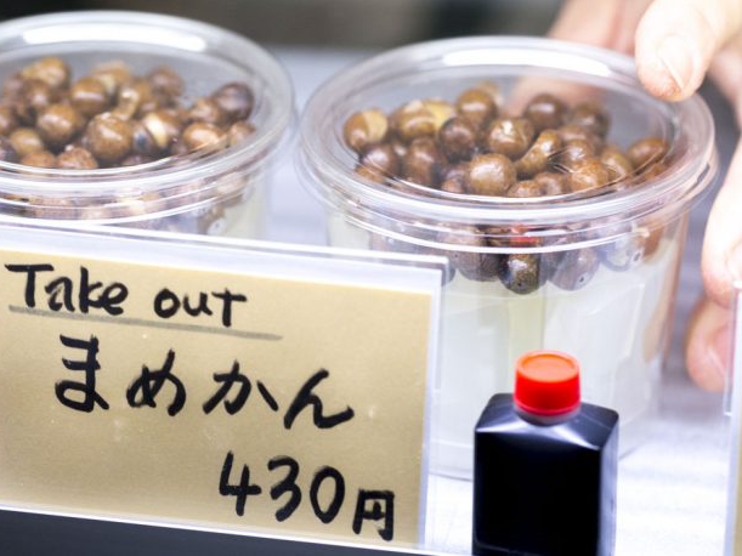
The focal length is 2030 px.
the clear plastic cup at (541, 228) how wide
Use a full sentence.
The breadth of the clear plastic cup at (541, 228) is about 0.105 m.
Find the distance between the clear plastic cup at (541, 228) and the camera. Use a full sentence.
The camera is separated from the clear plastic cup at (541, 228) by 0.475 m.
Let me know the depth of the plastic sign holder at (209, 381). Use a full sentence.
Relative to the camera, the plastic sign holder at (209, 381) sits at a depth of 0.449 m.
